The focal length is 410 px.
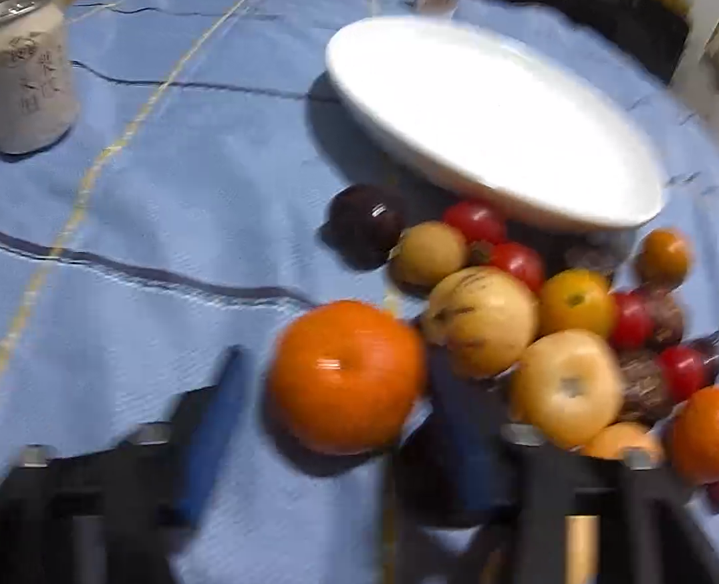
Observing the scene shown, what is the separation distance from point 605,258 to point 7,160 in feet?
1.13

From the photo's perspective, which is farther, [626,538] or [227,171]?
[227,171]

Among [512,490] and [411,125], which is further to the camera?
[411,125]

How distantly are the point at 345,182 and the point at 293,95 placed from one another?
96 mm

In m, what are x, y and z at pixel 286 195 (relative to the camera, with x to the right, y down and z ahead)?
(-0.035, -0.047, 0.195)

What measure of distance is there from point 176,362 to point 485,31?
0.55m

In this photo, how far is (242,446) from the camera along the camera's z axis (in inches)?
4.88

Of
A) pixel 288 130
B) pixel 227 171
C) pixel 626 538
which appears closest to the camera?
pixel 626 538

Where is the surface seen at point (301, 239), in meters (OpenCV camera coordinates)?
(-0.026, -0.023, 0.180)

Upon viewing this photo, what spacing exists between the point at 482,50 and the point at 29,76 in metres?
0.36

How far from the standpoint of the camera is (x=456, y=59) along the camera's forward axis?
0.31 m

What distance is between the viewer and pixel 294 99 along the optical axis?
0.826 ft

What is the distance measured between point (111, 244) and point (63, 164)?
3.12 inches

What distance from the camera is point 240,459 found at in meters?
0.12

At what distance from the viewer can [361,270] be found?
177 mm

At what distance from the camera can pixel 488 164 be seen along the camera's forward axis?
0.767 ft

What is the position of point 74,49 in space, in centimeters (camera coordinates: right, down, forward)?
(-24.3, -20.3, 24.3)

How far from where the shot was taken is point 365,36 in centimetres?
26.6

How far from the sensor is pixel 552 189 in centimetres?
23.5

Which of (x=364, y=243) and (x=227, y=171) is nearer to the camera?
(x=364, y=243)

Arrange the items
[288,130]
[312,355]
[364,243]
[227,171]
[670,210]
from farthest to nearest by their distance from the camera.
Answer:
[670,210], [288,130], [227,171], [364,243], [312,355]

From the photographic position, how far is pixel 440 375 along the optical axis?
108mm

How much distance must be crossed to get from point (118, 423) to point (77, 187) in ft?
0.43
